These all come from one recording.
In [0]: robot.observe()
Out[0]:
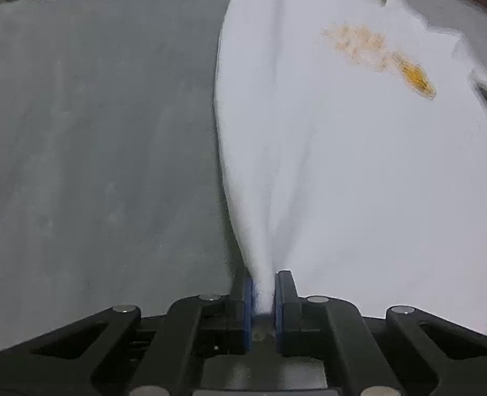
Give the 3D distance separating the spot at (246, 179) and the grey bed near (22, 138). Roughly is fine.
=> about 12 cm
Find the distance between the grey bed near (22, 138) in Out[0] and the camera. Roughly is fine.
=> about 18 cm
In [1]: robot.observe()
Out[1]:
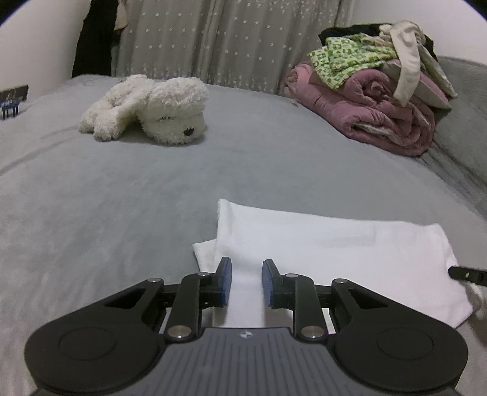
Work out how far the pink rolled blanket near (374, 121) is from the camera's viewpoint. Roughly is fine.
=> about 70 cm
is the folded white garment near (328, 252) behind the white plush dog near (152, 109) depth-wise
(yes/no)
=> no
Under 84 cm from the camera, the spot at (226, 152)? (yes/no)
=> yes
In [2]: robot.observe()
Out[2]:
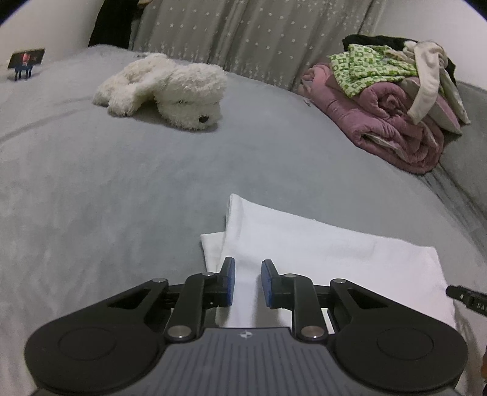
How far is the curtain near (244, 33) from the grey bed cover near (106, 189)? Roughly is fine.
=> about 217 cm
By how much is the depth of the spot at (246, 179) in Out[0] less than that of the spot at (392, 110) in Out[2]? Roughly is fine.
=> 48 cm
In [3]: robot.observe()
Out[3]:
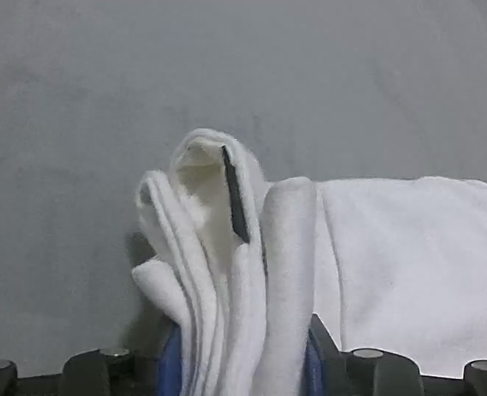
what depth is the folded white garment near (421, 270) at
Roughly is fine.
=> about 18 cm
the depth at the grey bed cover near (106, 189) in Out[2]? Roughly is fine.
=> about 20 cm
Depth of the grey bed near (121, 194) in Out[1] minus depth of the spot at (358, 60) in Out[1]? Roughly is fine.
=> about -44 cm
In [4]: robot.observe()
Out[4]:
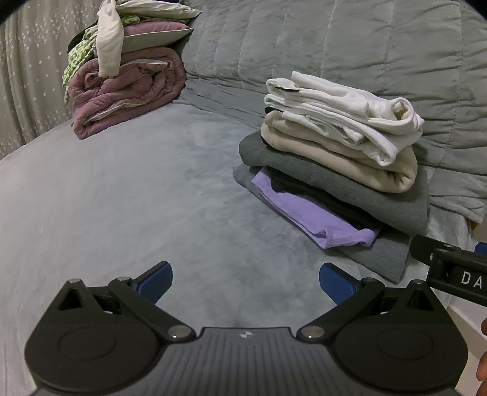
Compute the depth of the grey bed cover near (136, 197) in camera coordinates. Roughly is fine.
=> about 37 cm
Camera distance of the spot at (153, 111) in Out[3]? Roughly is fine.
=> about 25 cm
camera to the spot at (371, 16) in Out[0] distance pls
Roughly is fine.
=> about 43 cm
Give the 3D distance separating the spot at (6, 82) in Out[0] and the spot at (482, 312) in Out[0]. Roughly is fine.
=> about 33 cm
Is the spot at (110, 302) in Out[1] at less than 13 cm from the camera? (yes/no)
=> yes
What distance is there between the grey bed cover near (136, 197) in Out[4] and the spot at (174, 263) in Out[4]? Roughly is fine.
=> about 17 cm
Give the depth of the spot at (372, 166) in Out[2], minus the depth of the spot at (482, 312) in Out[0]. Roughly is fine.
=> 39 cm
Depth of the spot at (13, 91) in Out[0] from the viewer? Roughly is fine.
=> about 19 cm
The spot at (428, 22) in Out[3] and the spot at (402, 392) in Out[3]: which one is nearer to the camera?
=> the spot at (402, 392) in Out[3]
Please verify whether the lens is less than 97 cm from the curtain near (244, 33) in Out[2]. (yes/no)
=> no
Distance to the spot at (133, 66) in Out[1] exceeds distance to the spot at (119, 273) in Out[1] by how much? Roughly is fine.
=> about 155 cm
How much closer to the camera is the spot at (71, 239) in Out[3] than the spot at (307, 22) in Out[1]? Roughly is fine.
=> 142 cm
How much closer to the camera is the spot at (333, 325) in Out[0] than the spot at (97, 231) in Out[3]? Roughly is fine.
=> 11 cm
